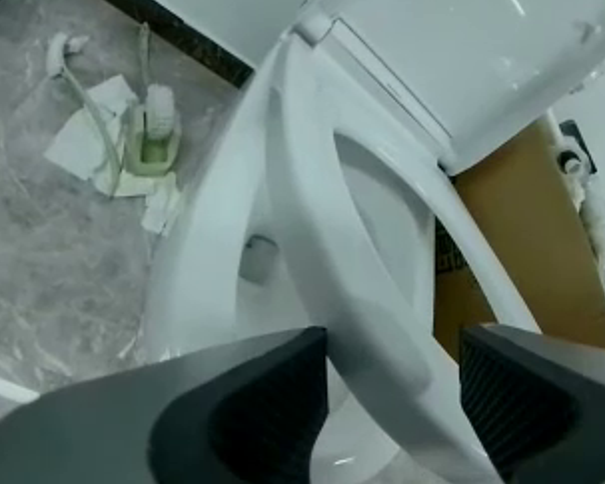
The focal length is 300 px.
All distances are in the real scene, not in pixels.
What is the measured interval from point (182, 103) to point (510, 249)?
0.830m

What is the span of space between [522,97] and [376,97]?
0.269 metres

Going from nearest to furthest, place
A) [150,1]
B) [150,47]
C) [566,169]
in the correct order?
[566,169]
[150,1]
[150,47]

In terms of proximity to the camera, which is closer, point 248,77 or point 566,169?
point 566,169

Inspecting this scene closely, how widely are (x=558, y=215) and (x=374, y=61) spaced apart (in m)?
0.384

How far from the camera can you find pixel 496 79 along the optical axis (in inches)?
15.19

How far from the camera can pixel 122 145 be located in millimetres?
626

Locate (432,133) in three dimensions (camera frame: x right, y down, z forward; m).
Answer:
(0.219, -0.187, 0.462)

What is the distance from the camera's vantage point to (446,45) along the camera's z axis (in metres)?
0.362

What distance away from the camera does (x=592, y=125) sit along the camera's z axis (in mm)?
629

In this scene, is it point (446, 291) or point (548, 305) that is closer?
point (548, 305)

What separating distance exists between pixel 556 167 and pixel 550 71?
17.3 centimetres

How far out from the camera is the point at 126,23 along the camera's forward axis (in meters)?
0.679

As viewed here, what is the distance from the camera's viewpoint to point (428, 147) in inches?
18.81

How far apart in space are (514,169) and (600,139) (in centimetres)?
70.5

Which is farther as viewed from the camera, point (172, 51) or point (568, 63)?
point (172, 51)

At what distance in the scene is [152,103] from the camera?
567 millimetres

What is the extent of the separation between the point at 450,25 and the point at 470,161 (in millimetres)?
246

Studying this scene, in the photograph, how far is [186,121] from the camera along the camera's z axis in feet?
2.459

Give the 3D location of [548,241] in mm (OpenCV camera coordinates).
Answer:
(370, 13, 366)

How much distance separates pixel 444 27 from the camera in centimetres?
34.0

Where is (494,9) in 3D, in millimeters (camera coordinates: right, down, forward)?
(266, -341, 297)

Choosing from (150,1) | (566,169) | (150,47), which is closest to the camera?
(566,169)
